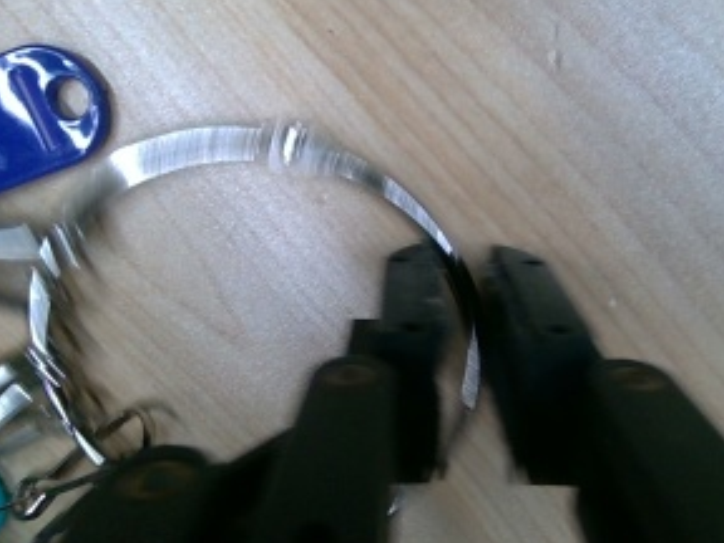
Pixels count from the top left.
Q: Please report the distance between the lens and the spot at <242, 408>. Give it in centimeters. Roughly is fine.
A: Roughly 12 cm.
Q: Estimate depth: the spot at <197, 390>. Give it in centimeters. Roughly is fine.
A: About 12 cm from the camera.
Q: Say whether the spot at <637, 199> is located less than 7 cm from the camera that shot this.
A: no
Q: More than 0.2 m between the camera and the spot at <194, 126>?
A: no
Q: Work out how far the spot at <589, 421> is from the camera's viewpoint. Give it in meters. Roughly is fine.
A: Approximately 0.06 m.
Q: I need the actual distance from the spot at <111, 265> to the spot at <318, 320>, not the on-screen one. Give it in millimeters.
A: About 42 mm.
